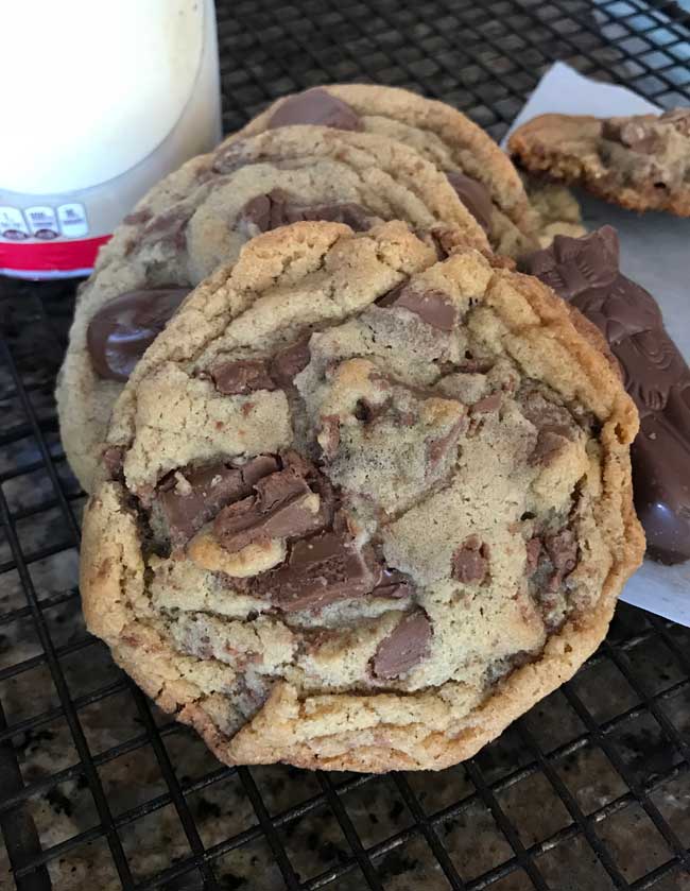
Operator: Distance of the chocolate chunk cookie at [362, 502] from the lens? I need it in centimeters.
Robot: 24.4 centimeters
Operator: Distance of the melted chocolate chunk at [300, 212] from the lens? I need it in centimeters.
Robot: 27.1 centimeters
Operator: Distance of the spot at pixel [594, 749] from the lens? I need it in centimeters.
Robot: 27.0 centimeters
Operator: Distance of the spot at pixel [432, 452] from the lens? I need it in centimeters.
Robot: 24.2 centimeters
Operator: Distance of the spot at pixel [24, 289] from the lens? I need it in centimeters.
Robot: 34.2 centimeters
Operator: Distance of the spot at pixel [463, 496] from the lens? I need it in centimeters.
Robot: 24.5 centimeters
